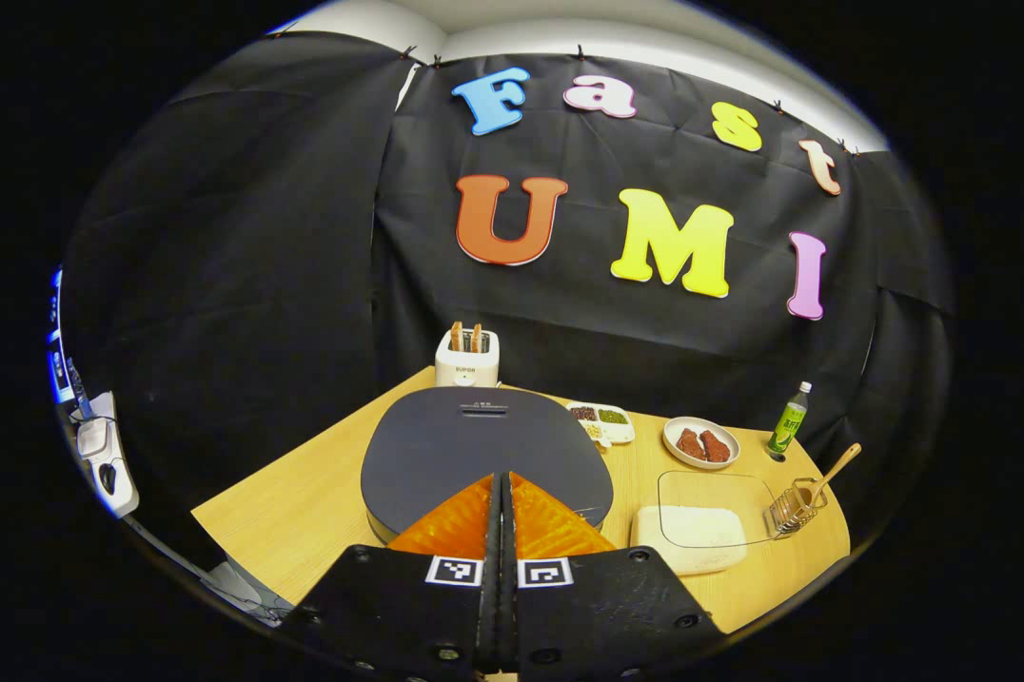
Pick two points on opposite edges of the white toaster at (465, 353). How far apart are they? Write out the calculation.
Real size ~ 11.9 cm
Opposite edges: (436, 353), (499, 354)
Size in the image = sqrt((499 - 436)**2 + (354 - 353)**2) = 63 px
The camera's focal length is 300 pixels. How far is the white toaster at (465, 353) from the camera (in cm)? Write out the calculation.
Distance = focal length * real size / size in the image = 300 * 11.9 / 63 = 56.7 cm
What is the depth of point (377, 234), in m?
0.83
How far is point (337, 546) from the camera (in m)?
0.23
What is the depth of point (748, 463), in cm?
45.5
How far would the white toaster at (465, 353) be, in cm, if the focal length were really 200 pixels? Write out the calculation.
Distance = focal length * real size / size in the image = 200 * 11.9 / 63 = 37.8 cm
